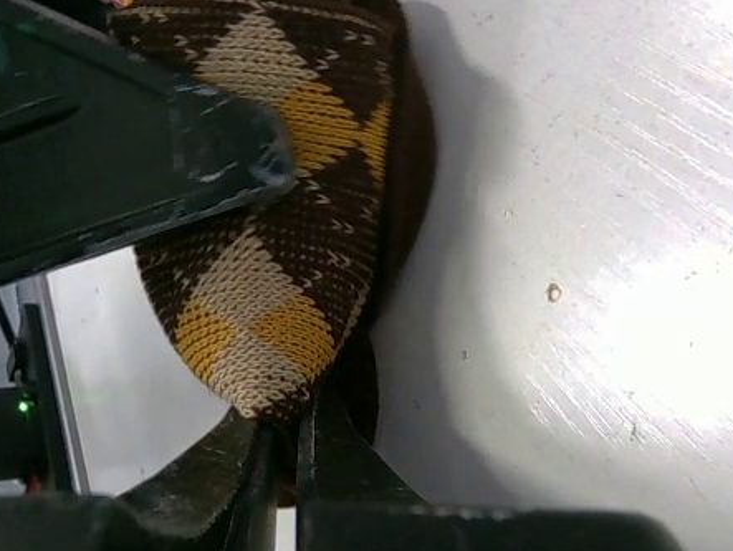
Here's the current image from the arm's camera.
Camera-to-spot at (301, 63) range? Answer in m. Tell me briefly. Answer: Roughly 0.113 metres.
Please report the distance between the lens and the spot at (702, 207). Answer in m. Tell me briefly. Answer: Roughly 0.089 metres.
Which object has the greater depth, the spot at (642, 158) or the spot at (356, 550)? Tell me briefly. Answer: That's the spot at (642, 158).
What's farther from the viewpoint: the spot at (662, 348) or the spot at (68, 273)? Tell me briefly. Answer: The spot at (68, 273) is farther.
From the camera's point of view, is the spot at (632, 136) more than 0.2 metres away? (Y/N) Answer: N
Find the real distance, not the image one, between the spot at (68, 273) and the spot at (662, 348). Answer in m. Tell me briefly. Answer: Estimated: 0.371 metres.
